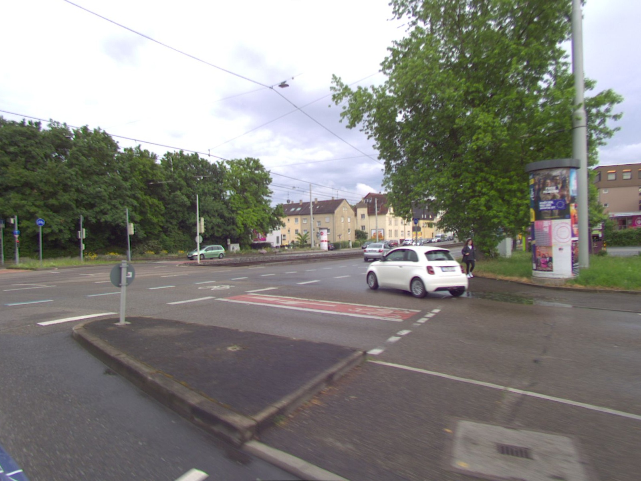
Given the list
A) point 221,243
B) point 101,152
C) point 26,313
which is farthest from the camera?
point 221,243

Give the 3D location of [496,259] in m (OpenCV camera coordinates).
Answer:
(8.26, 0.89, 19.33)

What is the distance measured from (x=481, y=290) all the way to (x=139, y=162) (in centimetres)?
4060

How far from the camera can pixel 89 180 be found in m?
38.0

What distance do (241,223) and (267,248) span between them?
34.2 ft

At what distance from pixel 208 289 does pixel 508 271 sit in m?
11.5

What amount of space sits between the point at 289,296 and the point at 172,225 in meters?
41.2

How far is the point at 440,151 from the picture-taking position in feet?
66.0

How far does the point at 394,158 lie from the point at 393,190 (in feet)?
5.47

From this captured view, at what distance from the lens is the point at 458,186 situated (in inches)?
741

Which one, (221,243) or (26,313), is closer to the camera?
(26,313)

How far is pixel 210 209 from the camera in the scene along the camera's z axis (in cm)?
4991

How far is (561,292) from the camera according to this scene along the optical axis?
13211 mm

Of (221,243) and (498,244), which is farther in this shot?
(221,243)

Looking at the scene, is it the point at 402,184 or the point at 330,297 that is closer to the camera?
the point at 330,297

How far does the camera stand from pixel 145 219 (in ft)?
143

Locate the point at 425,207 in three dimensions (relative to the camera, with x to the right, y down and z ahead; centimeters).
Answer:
(576, -179, 2244)

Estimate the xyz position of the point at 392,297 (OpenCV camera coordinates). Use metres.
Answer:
(2.19, 1.70, 12.38)

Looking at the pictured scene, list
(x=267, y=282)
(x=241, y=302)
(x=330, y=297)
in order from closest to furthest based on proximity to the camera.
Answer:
(x=241, y=302), (x=330, y=297), (x=267, y=282)

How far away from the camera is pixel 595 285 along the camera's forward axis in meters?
12.9

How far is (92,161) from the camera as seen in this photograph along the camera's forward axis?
3690 centimetres

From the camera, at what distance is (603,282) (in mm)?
12833

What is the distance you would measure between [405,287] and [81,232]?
38874mm
